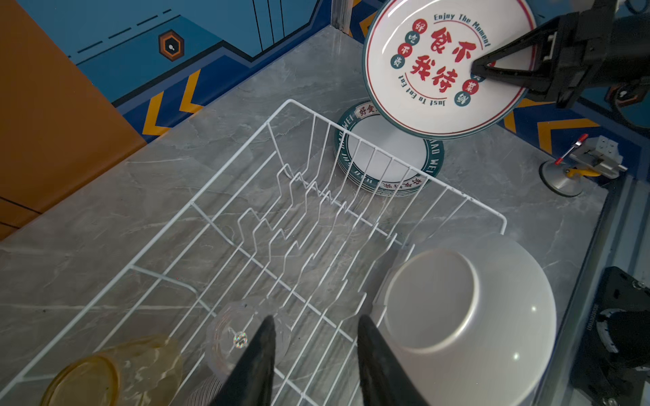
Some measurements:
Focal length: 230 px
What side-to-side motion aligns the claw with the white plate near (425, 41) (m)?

About 0.147 metres right, I think.

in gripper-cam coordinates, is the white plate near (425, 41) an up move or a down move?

Go up.

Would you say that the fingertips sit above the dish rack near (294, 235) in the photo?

No.

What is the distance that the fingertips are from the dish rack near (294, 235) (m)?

About 0.286 metres from the dish rack near (294, 235).

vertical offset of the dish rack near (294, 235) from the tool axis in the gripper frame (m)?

Shift 0.132 metres down.

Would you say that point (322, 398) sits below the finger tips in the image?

Yes.

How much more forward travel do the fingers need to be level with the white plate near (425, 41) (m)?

Something like 0.290 metres.

